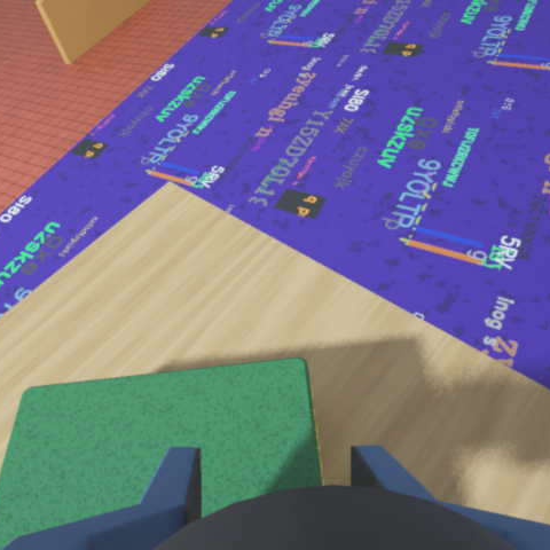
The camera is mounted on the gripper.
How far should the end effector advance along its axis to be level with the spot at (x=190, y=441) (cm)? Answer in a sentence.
Counting only the direction the gripper points, the spot at (x=190, y=441) is ahead of the jaw tips by 2.6 cm.

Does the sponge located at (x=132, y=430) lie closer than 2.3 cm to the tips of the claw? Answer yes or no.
No.

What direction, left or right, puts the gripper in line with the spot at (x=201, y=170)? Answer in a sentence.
To grasp the spot at (x=201, y=170), the jaws have to slide left.

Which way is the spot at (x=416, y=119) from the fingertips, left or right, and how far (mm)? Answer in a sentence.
The lateral offset of the spot at (x=416, y=119) from the gripper fingertips is 91 mm to the right.

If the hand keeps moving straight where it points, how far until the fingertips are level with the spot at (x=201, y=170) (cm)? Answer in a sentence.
Along the gripper's pointing direction, the spot at (x=201, y=170) lies ahead of the fingertips by 15.4 cm.

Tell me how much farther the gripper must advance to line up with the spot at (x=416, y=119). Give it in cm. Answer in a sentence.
Along where the gripper points, the separation between its tips and the spot at (x=416, y=119) is 14.3 cm.

